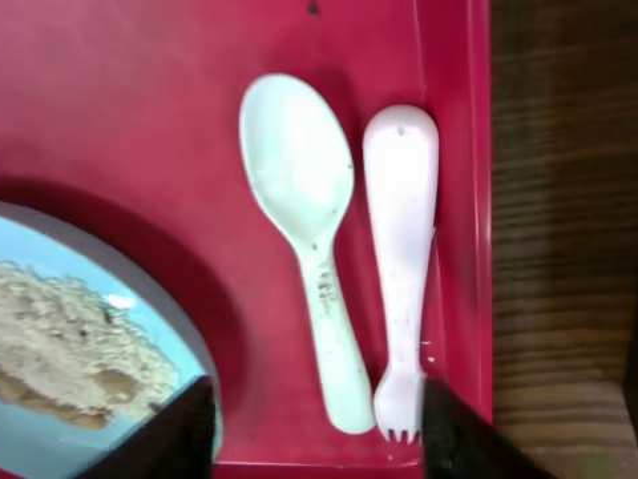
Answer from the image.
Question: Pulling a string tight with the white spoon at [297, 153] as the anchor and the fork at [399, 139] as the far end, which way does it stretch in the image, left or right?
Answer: right

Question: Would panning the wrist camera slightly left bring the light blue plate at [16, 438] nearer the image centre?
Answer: yes

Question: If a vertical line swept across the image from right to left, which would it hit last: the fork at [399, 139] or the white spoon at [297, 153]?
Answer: the white spoon

